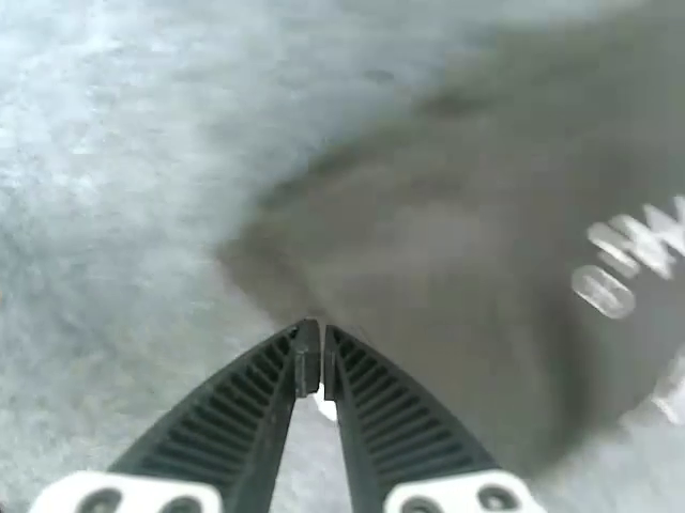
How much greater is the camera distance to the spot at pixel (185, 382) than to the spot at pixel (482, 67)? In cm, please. 4.5
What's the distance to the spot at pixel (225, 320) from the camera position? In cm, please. 19.8
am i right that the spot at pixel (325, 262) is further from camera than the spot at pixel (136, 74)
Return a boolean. True
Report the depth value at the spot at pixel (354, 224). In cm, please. 18.4
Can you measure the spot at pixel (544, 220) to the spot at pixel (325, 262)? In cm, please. 8.6
